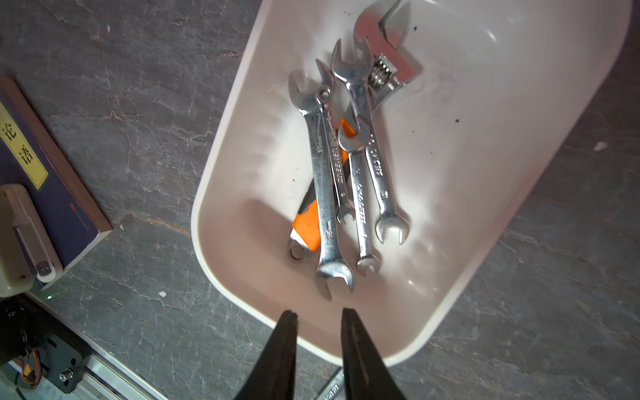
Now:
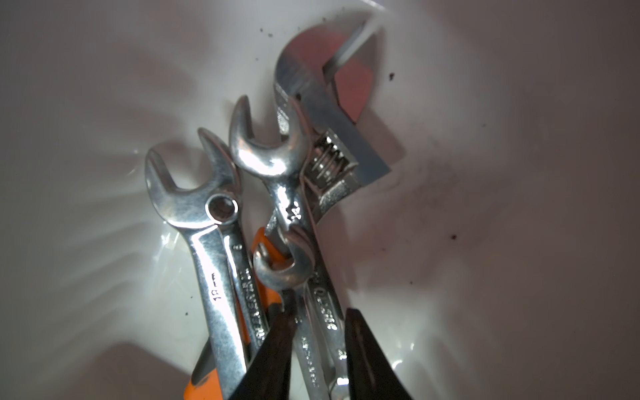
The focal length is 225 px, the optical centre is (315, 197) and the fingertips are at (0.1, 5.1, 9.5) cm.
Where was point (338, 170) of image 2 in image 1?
[386, 78]
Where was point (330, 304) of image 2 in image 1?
[379, 160]
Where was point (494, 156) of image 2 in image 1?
[479, 68]
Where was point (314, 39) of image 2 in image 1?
[373, 11]
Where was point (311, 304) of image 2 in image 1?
[368, 160]
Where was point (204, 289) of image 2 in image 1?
[312, 146]
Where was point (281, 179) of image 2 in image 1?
[355, 82]
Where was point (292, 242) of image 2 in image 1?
[359, 122]
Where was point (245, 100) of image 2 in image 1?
[339, 41]
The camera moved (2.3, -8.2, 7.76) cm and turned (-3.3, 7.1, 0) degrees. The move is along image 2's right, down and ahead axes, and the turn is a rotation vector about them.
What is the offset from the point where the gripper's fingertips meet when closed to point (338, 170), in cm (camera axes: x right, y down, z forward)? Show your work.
Match in image 1: (386, 78)
Lens distortion: small, but non-square pixels can throw off triangulation
Depth ≈ 8.7 cm
Right of the camera = (x − centre x) × depth ÷ focal length = (338 − 315) × 8.7 ÷ 225 = 0.9 cm
Down from the camera = (y − centre y) × depth ÷ focal length = (170 − 197) × 8.7 ÷ 225 = -1.0 cm
Offset = (right, down, depth) − fingertips = (0.9, -1.0, 8.7) − (0.1, 5.1, 9.5) = (0.8, -6.1, -0.8) cm
Between the fingers? no
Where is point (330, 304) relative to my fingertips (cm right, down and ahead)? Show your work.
Match in image 1: (379, 160)
Lens distortion: small
With the camera's turn undone = (379, 160) rotated by (3.3, -7.1, 0) degrees = (350, 148)
Shift in y = 148 − 304 = -156 px
Pixels from centre = 148 − 197 = -49 px
Depth = (focal length × move down − pixels from centre × move ahead) ÷ shift = (225 × (-8.2) − (-49) × 7.76) ÷ (-156) = (-1845 − (-380.24)) ÷ (-156) = -1464.76 ÷ (-156) = 9.4 cm
Right of the camera ≈ 0.6 cm
Down from the camera ≈ 4.2 cm
Offset = (right, down, depth) − fingertips = (0.6, 4.2, 9.4) − (0.1, 5.1, 9.5) = (0.5, -0.9, -0.1) cm
Between the fingers? yes
